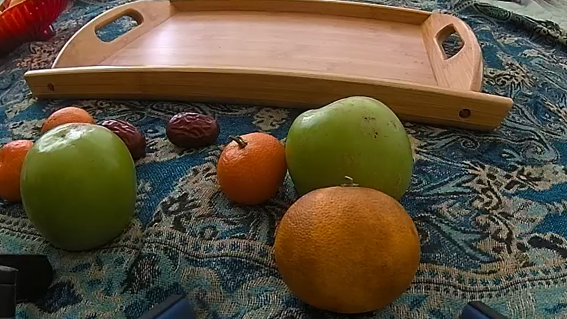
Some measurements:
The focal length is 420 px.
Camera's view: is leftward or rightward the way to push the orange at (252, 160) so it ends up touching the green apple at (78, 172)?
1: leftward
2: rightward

1

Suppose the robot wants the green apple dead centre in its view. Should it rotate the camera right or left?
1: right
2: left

2

